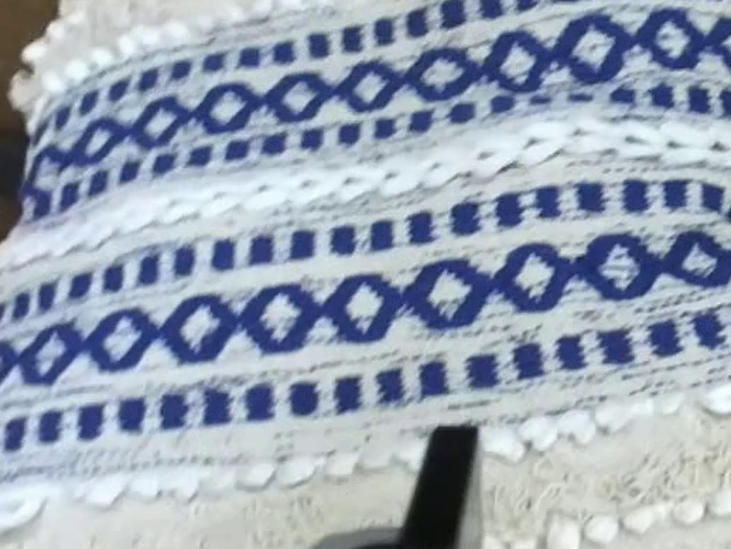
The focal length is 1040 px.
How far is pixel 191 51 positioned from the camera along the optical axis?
641mm

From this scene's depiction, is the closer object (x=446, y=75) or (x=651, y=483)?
(x=651, y=483)

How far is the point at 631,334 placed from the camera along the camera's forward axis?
1.540 ft

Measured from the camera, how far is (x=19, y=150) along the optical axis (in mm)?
811

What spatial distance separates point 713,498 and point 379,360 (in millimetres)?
172

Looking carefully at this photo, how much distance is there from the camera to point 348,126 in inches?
22.70

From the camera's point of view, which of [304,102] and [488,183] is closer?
[488,183]

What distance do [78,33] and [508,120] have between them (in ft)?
0.915

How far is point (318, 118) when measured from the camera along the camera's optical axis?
0.587 meters

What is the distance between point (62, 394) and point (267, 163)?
0.514 ft

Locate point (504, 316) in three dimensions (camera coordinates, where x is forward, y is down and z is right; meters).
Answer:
(0.493, 0.020, 0.066)

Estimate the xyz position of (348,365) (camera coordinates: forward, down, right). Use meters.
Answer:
(0.506, 0.044, -0.007)

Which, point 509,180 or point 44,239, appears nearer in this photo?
point 509,180

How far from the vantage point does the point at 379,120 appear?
1.877 feet

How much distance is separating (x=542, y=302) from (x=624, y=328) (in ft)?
0.138

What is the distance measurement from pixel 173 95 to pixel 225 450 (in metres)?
0.224

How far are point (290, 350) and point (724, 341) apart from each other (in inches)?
8.22

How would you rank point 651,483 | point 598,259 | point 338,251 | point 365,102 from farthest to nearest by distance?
point 365,102 > point 338,251 > point 598,259 > point 651,483

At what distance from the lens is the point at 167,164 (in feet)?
1.962

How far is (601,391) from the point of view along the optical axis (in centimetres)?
46.0

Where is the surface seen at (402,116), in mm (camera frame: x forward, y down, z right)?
(568, -84, 21)

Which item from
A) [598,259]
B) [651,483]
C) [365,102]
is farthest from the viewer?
[365,102]

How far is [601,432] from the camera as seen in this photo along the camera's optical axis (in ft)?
1.474
